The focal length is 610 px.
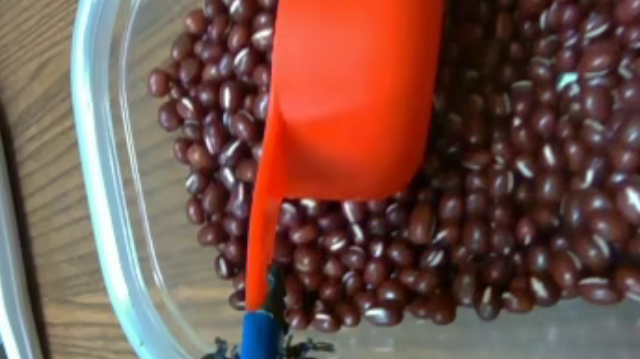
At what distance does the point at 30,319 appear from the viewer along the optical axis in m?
0.307

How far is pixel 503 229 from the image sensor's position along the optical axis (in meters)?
0.130

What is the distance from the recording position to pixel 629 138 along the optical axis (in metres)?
0.118

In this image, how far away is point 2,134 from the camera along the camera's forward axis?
1.062 feet

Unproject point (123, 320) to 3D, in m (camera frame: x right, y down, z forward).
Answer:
(-0.046, 0.033, 0.141)

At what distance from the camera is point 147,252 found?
5.79 inches

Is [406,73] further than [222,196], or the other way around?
[222,196]

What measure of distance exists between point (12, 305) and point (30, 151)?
0.261 ft

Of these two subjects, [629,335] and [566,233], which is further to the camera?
[629,335]

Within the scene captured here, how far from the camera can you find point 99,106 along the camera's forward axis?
145 mm

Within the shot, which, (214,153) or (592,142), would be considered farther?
(214,153)

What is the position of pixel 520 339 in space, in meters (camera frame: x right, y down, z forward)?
(0.052, 0.042, 0.163)

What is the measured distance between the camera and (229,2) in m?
0.140

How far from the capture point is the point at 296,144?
114mm

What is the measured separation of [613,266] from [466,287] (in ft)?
0.095

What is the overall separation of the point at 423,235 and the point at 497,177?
0.020 metres

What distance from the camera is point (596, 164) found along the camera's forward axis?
0.123m

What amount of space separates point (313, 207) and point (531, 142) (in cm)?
5.2

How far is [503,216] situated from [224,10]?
7.9 centimetres

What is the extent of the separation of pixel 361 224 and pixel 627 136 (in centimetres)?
5.9

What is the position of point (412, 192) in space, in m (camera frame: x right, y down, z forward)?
(0.021, 0.003, 0.140)
